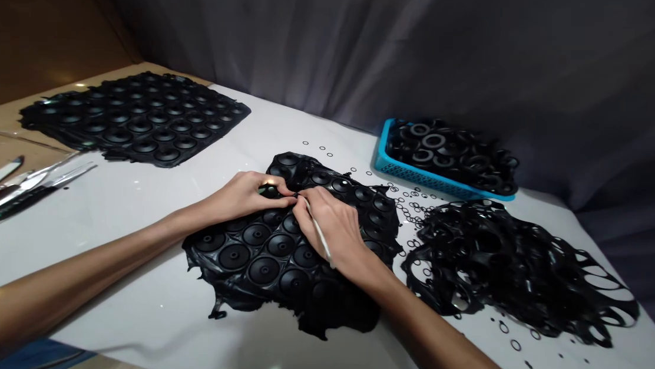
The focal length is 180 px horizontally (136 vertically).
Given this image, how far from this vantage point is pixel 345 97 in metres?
0.43

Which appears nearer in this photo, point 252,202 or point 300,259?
point 252,202

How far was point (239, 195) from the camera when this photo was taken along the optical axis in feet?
0.69

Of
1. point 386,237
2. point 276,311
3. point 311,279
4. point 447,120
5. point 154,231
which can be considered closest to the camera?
point 154,231

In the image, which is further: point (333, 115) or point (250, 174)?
point (333, 115)

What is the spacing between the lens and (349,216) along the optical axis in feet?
0.77

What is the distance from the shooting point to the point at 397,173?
40.9cm

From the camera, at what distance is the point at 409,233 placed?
34.5 cm

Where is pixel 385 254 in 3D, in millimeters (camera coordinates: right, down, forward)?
(80, 128, 274)

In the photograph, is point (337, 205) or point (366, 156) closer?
point (337, 205)

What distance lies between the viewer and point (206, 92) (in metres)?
0.39

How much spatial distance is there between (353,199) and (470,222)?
0.674ft

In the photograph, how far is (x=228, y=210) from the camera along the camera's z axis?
0.653ft

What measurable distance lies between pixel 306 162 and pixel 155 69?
489 millimetres

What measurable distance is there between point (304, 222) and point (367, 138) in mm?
356

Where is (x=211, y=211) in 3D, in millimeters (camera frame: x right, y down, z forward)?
(-129, 40, 188)

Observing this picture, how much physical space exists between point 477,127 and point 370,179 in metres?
0.26

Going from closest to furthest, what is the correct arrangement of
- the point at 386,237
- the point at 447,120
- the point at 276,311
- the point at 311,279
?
the point at 276,311
the point at 311,279
the point at 386,237
the point at 447,120

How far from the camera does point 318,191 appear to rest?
25.2cm

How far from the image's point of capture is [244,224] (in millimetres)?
248

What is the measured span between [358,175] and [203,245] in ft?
1.02

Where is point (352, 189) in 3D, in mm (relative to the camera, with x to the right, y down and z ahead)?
(44, 11, 356)

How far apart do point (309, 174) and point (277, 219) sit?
0.14 m
